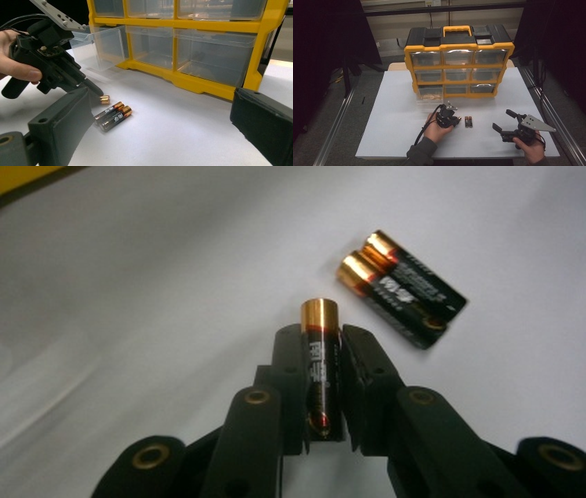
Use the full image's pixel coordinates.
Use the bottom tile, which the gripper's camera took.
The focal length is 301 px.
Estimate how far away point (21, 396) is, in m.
0.10
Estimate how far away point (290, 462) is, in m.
0.10
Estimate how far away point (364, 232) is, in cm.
14.8
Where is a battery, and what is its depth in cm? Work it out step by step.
Location: (319, 367)
Edge pixels: (319, 299), (324, 440)
Size in pixels = √((324 - 319)² + (440 - 299)²) = 141 px
Actual size ≈ 4.3 cm
Depth = focal length · actual size / size in pixels = 301 · 4.3 / 141 = 9.2 cm
